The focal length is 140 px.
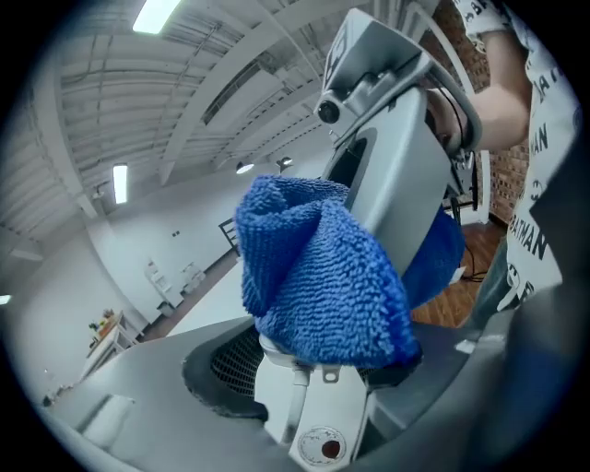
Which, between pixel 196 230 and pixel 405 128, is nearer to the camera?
pixel 405 128

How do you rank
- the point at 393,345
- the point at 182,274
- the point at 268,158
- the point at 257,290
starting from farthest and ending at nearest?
the point at 268,158 → the point at 182,274 → the point at 257,290 → the point at 393,345

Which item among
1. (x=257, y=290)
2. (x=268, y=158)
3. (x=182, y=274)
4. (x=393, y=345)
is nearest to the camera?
(x=393, y=345)

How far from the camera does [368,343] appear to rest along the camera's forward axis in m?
0.036

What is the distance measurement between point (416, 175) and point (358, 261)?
0.144 ft

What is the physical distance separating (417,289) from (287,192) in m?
0.087

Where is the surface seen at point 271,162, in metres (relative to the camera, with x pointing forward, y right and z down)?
(4.853, -1.012, -2.865)

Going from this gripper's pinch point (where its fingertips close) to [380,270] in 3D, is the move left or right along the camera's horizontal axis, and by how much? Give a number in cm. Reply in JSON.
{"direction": "right", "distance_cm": 2.0}

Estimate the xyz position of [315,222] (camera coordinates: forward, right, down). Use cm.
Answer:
(6.5, 0.8, -0.7)

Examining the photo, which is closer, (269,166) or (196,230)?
(196,230)

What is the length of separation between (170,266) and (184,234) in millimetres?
876

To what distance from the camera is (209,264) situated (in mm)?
3452

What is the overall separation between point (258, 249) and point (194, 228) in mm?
4154

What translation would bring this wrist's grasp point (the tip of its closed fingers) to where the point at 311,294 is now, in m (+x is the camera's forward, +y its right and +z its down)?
(-0.058, -0.003, -0.031)

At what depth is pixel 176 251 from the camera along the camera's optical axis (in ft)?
8.942

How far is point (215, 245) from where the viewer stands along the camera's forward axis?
3.634 metres

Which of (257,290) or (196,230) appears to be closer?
(257,290)

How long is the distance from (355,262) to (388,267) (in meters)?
0.012

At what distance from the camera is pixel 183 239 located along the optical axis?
2925 millimetres

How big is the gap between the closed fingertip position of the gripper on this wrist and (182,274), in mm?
3872

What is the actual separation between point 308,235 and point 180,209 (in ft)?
13.826

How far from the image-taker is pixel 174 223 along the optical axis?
109.00 inches

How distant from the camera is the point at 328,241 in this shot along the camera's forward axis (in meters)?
0.055

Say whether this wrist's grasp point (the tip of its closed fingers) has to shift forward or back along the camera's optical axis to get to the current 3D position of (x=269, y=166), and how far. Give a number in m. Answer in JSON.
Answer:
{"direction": "forward", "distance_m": 4.736}

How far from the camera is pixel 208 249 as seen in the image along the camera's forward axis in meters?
3.468

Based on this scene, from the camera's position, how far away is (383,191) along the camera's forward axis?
1.87 inches

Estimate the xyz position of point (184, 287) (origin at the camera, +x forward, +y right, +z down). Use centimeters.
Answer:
(269.3, -271.7, 118.1)
